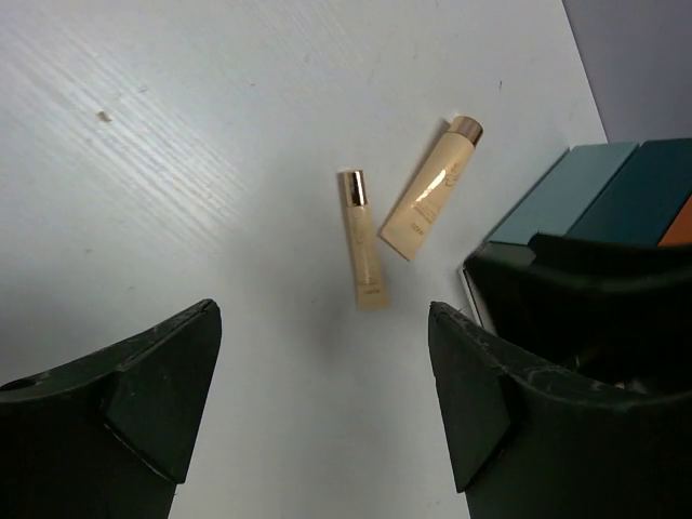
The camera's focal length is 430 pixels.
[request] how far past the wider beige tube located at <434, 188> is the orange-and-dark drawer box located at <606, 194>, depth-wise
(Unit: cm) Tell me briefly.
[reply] Close to 6.2 cm.
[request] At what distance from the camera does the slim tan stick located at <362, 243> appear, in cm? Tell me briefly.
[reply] I'd estimate 36.3 cm.
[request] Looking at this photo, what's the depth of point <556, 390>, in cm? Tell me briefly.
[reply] It's roughly 7.1 cm from the lens.
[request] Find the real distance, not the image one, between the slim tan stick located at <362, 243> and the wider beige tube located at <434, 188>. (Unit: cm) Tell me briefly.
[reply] It's about 9.4 cm.
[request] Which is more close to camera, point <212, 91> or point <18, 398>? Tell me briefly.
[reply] Point <18, 398> is closer to the camera.
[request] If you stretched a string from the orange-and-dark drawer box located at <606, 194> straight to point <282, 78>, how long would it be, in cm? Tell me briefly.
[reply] About 37.0 cm, straight-line.
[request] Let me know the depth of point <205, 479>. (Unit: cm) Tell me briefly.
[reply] I'd say 31.8 cm.
